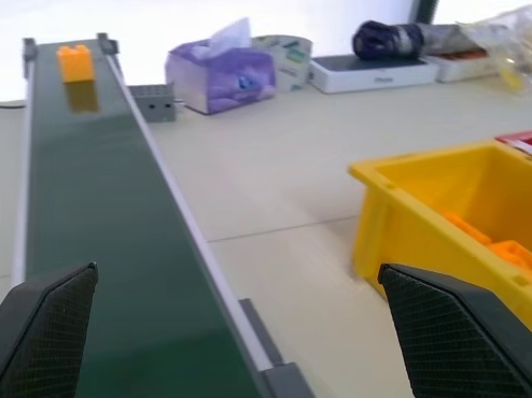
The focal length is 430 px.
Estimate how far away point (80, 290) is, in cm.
9.3
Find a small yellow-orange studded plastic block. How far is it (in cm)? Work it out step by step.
Position in the image: (74, 59)
Opposite edges: (60, 65), (91, 61)
Span in the image = √((91 - 60)² + (65 - 61)²) = 31 px
Actual span ≈ 3.2 cm
Depth = focal length · actual span / span in the image = 430 · 3.2 / 31 = 44.4 cm
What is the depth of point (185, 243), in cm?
21.0
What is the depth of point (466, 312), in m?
0.072
